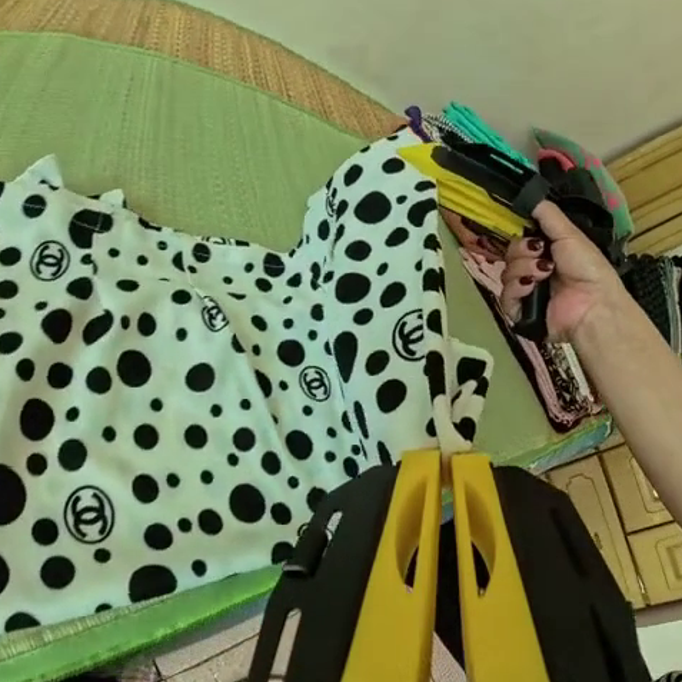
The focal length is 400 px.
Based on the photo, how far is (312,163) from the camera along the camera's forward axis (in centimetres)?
103.9

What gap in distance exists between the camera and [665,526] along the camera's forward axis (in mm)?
1737

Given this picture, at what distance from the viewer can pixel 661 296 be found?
5.105ft

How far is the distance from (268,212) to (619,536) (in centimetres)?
273.5

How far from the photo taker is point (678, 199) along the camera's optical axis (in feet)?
6.34

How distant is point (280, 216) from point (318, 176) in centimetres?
25.1

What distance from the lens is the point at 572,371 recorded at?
1.18 meters

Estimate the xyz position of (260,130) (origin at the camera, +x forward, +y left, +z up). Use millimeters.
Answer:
(962, 213, 518)

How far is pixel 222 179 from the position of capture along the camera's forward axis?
78.1 cm

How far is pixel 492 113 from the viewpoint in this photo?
1904 millimetres

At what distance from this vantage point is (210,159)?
0.79 meters

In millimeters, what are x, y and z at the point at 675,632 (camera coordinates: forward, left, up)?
(1470, -2111, -1760)

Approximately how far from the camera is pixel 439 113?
59.49 inches

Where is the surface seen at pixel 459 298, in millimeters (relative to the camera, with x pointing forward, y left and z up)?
(1208, -350, 140)
